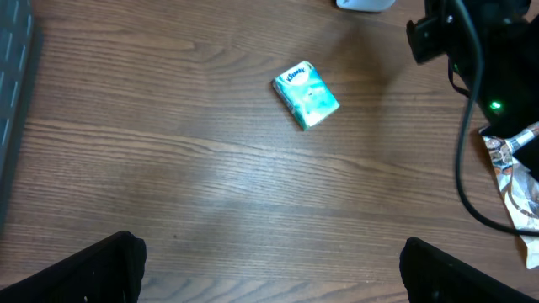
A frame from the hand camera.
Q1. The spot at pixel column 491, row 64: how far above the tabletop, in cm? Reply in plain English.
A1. Its height is 16.9 centimetres.

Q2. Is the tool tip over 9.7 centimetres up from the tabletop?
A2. Yes.

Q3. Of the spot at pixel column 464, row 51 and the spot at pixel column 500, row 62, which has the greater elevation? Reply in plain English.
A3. The spot at pixel column 500, row 62 is higher.

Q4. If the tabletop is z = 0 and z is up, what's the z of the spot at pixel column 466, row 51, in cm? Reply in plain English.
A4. It's 15.3 centimetres up.

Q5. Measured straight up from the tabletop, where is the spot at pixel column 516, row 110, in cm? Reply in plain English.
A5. Its height is 17.5 centimetres.

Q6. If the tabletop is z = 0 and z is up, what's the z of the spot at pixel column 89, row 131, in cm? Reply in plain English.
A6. It's 0.0 centimetres up.

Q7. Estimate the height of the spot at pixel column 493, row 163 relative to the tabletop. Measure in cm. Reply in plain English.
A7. Its height is 1.6 centimetres.

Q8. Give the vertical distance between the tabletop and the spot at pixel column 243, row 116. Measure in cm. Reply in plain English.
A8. Its height is 0.0 centimetres.

